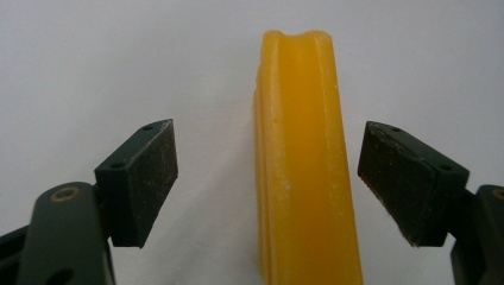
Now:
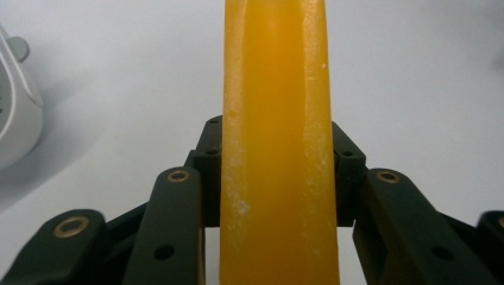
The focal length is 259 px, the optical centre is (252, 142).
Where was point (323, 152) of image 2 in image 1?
moved
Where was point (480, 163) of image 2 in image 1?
[458, 91]
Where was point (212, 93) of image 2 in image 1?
[93, 49]
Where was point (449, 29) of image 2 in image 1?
out of view
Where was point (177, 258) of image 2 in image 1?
on the gripper
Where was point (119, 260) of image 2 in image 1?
on the gripper
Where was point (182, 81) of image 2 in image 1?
[53, 40]
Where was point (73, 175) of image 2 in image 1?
out of view
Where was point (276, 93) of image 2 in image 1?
moved
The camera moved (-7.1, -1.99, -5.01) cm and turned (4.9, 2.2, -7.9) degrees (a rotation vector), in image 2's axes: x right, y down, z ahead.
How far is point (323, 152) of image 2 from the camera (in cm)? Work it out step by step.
In image 1: it moved, so can't triangulate
Depth ≈ 7.5 cm
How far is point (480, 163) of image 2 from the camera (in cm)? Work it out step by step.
In image 1: (458, 91)
Lens distortion: small
Without the rotation = (458, 91) rotated by (-4.9, -2.2, 7.9) degrees = (444, 142)
Disparity in x = 444 - 480 = -36 px
Pixels from centre = 444 - 252 = 192 px
Depth = (focal length · move right - pixels from centre · move ahead) / disparity = (259 · (-7.1) - 192 · (-5.01)) / (-36) = (-1838.9 - (-961.92)) / (-36) = -876.98 / (-36) = 24.4 cm
